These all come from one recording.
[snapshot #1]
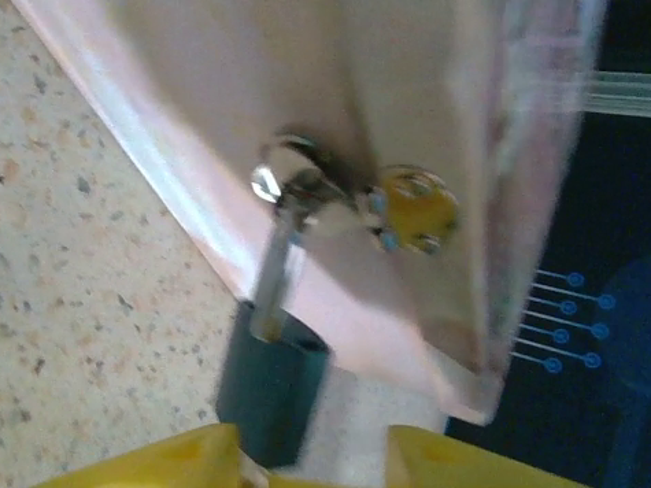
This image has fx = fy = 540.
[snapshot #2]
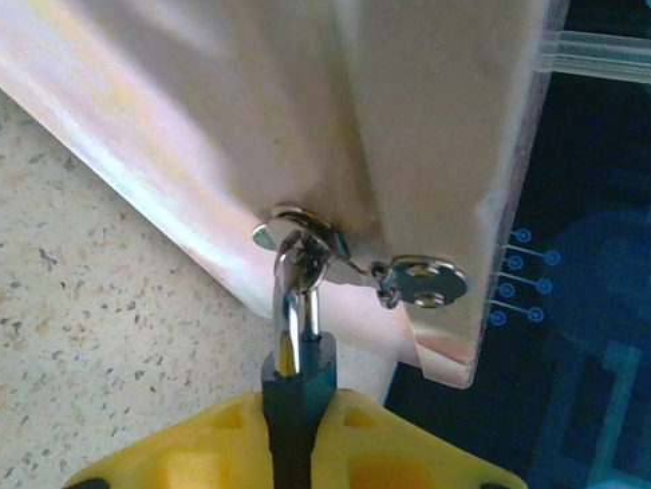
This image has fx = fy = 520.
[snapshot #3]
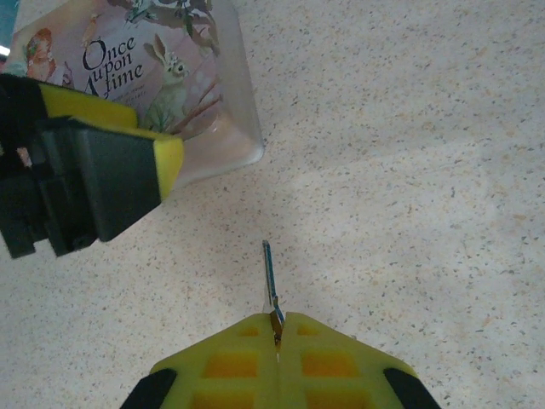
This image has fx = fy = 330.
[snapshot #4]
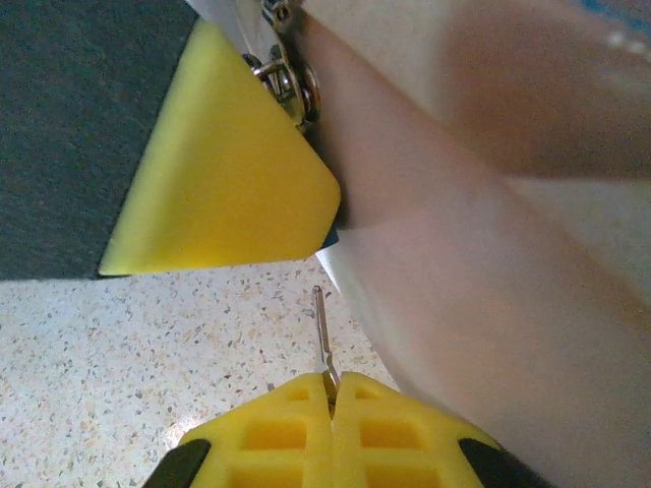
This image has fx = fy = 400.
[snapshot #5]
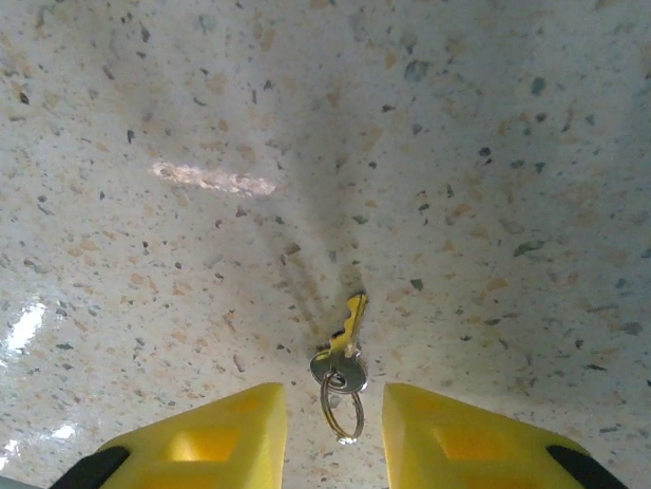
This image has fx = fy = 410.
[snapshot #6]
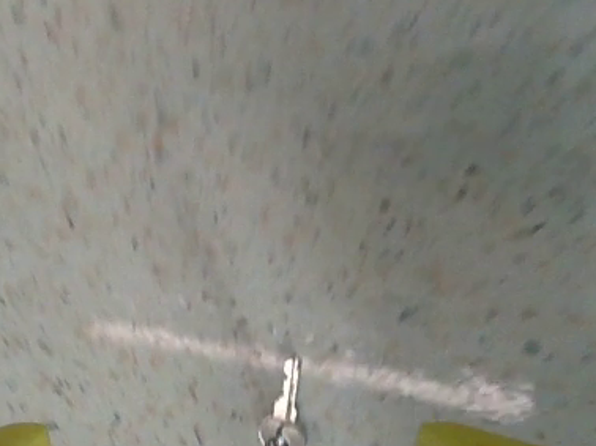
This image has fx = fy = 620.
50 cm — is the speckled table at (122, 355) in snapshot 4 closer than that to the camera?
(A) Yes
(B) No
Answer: A
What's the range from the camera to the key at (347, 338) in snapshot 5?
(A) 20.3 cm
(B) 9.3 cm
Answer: B
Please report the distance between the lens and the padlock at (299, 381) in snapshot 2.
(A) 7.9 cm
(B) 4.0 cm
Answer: A
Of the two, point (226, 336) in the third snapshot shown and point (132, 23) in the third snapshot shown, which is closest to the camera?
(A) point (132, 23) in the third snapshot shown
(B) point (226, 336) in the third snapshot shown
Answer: B
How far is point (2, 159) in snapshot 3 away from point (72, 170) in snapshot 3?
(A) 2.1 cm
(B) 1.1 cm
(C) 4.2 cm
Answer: C
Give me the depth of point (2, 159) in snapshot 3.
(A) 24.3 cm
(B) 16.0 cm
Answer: B
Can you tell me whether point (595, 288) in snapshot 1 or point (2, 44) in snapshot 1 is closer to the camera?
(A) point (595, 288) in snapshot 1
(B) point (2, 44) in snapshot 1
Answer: B
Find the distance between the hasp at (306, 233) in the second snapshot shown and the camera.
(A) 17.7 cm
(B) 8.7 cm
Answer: B
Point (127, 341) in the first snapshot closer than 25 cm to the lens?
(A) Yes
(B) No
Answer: A
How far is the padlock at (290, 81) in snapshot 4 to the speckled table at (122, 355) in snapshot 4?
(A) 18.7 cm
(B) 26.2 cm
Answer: A
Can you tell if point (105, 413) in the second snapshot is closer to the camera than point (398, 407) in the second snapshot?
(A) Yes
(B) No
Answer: A
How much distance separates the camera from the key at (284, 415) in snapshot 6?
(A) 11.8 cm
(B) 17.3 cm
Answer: B
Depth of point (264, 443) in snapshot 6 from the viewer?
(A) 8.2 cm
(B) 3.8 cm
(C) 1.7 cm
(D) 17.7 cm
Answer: D
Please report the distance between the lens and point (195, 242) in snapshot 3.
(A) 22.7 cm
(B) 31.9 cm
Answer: B
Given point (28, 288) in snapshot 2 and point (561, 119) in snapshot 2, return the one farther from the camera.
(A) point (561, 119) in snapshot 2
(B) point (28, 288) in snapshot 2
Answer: A
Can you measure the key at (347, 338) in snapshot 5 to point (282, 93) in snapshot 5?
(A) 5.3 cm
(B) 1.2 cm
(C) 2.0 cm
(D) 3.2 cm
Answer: A
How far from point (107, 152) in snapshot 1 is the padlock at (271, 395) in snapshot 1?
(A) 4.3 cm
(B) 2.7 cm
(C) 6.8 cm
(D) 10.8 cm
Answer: C
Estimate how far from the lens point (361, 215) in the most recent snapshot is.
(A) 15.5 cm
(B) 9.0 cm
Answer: A
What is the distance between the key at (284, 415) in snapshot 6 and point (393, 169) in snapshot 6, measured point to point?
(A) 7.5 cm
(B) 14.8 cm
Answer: A
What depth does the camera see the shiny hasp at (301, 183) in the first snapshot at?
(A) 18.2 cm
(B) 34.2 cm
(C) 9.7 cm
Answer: C
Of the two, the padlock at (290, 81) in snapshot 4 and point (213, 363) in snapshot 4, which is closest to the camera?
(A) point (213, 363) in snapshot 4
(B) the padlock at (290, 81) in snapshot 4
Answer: B
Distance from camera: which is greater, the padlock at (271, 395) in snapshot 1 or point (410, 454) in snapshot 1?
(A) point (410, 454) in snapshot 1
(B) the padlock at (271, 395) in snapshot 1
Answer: B
